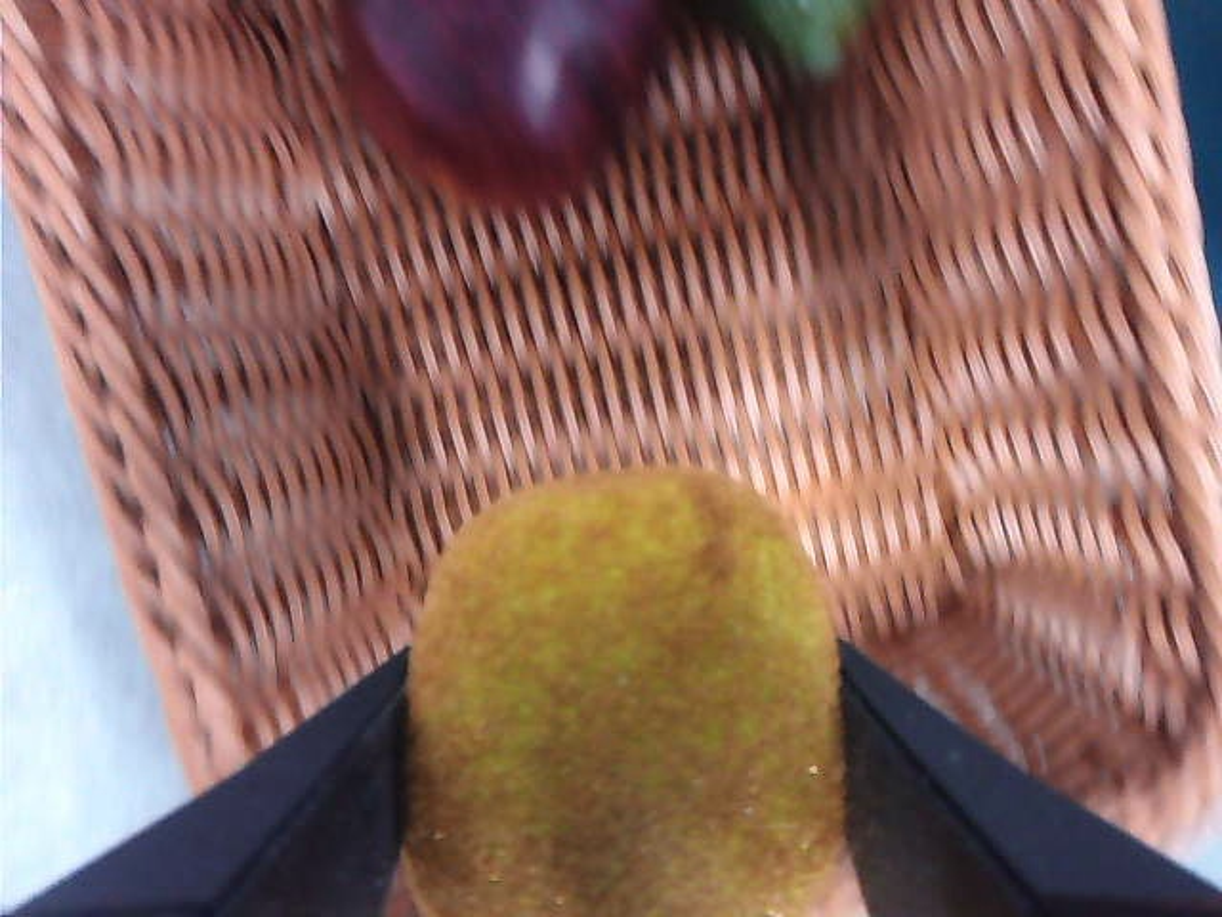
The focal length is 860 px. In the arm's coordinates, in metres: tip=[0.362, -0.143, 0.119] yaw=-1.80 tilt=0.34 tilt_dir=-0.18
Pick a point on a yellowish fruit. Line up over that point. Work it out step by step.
Yellowish fruit: pixel (627, 692)
Going straight down, the gripper lands at: (632, 667)
Offset right in the picture ≈ 0.000 m
Offset up in the picture ≈ 0.004 m
Picture right, in the arm's axes = (cos(yaw), sin(yaw)) = (cos(-1.80), sin(-1.80)) = (-0.227, -0.974)
Picture up, in the arm's axes = (-sin(yaw), cos(yaw)) = (0.974, -0.227)
Move = offset right × picture right + offset up × picture up = 0.000 × (-0.227, -0.974) + 0.004 × (0.974, -0.227) = (0.004, -0.001) m
Target = tip + move = (0.362, -0.143) + (0.004, -0.001) = (0.366, -0.144) m
Distance to move = √(0.004² + (-0.001)²) = 0.004 m
Lined up already (within 0.02 m)? 0.004 < 0.02, so yes
